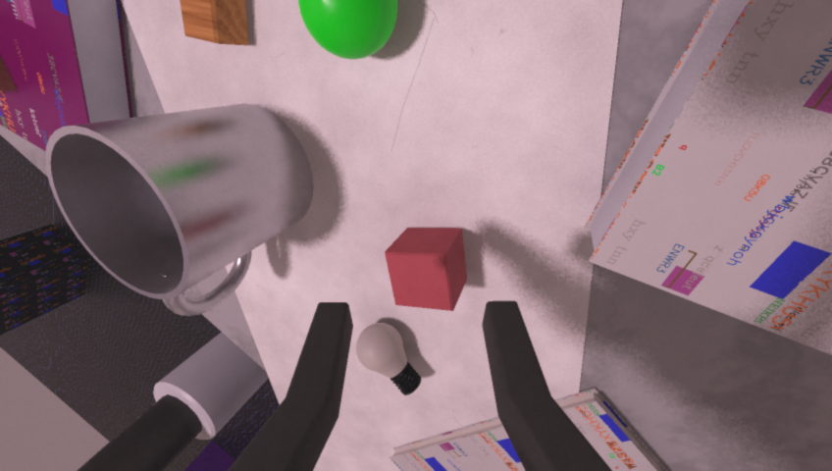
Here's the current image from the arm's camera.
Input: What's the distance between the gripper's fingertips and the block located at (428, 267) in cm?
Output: 5.6 cm
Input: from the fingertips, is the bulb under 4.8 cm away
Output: no
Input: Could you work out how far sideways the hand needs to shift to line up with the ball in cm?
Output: left by 2.5 cm
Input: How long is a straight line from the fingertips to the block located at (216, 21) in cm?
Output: 17.0 cm
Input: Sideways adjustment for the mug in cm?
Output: left by 9.2 cm
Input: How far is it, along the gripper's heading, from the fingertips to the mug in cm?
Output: 5.7 cm
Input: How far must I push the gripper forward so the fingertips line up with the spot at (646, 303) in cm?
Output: 3.9 cm
